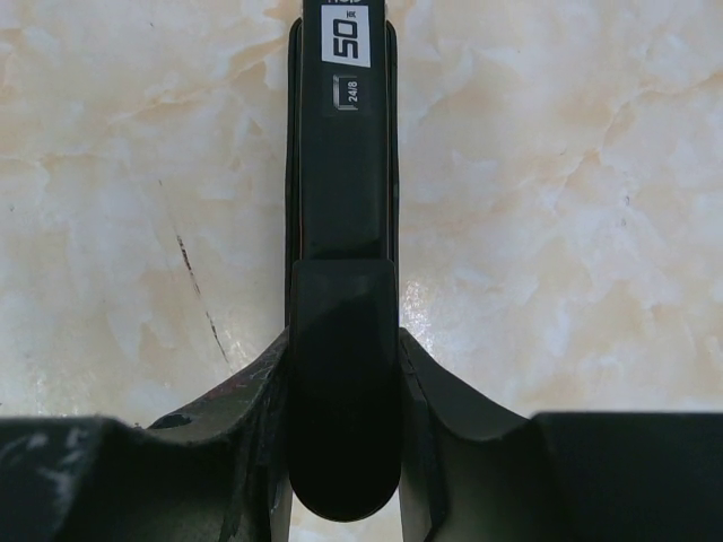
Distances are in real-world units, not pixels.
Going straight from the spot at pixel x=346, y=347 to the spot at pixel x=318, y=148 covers 60 millimetres.
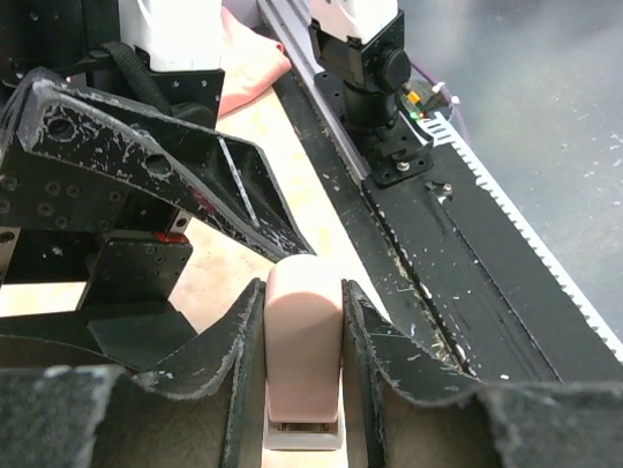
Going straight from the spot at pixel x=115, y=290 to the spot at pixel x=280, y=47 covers 454 millimetres.
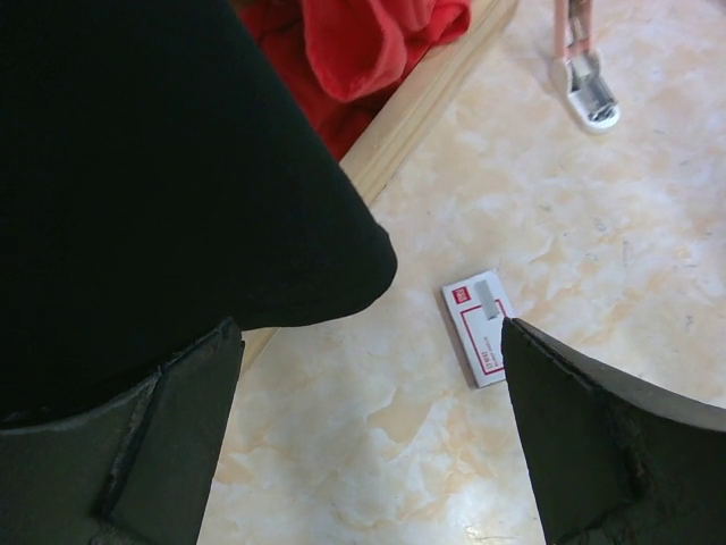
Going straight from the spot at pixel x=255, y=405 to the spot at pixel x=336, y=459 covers 64 millimetres.
